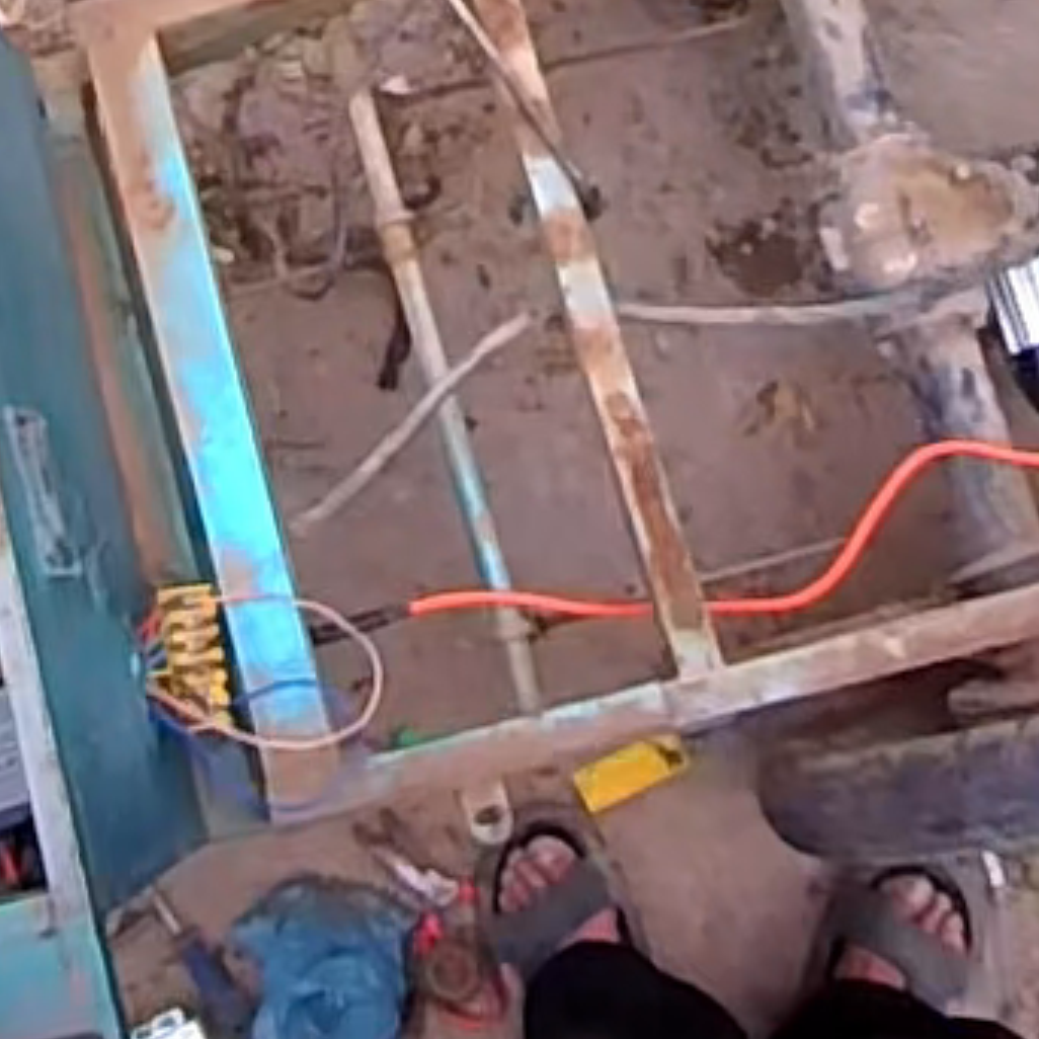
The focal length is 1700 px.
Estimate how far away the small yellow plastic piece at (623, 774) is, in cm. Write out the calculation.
Edge pixels: (577, 796), (685, 746)
Real size ≈ 10.0 cm
Size in pixels = √((685 - 577)² + (796 - 746)²) = 119 px
Depth = focal length · real size / size in pixels = 1700 · 10.0 / 119 = 142.9 cm
